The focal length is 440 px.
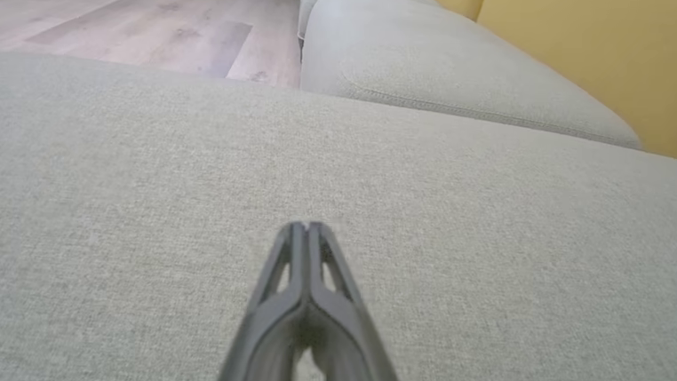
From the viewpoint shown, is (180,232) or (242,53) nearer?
(180,232)

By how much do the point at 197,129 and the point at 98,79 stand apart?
0.14 meters

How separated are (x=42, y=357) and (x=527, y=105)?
0.73 m

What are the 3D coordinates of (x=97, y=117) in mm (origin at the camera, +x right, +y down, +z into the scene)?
(-177, -54, 306)

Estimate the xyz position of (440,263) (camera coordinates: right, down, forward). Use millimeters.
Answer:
(57, 41, 249)

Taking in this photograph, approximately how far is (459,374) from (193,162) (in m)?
0.20

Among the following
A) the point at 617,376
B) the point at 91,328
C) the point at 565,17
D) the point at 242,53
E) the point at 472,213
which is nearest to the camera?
the point at 91,328

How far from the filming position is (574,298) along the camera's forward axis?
250 mm

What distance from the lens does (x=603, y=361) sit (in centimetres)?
22.0

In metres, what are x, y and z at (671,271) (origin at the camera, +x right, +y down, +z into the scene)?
(0.219, 0.054, 0.295)

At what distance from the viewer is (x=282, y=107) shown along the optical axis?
398 mm

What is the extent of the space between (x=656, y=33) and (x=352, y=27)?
57.6cm

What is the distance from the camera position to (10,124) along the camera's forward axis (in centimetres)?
27.8

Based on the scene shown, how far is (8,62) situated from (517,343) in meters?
0.48

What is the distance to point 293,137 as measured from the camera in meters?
0.34

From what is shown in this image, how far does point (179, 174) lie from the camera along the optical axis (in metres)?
0.26

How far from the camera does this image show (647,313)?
25.4 cm

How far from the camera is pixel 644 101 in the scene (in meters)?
0.83

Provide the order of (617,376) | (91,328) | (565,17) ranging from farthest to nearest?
(565,17)
(617,376)
(91,328)

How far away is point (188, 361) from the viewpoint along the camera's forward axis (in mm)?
169

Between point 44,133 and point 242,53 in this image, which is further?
point 242,53

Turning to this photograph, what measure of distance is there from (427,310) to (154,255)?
0.14 m
